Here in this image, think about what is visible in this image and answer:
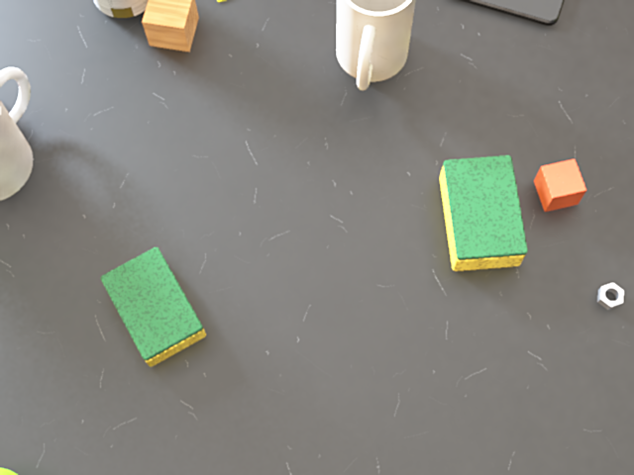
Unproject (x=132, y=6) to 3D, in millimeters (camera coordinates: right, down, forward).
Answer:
(-180, -225, 928)

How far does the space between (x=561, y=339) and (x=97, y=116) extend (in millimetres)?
475

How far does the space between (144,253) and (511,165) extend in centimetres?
33.3

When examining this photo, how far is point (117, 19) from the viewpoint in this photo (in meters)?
0.948

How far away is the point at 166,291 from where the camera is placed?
0.816 m

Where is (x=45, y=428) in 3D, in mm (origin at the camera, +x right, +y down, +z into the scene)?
(-229, 161, 803)

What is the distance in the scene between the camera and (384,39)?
85.3 cm

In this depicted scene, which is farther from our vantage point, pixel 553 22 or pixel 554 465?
pixel 553 22

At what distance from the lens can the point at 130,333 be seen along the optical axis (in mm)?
804

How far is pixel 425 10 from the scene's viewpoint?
949mm

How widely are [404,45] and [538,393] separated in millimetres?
338

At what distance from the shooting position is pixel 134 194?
2.886ft

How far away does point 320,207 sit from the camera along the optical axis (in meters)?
0.873

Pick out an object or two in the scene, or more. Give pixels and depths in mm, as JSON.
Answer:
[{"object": "sponge", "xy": [482, 213], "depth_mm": 832}, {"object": "nut", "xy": [615, 291], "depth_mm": 835}]

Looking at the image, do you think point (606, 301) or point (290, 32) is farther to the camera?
point (290, 32)

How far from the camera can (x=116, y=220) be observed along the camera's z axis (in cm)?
87.0

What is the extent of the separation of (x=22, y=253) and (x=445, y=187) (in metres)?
0.385
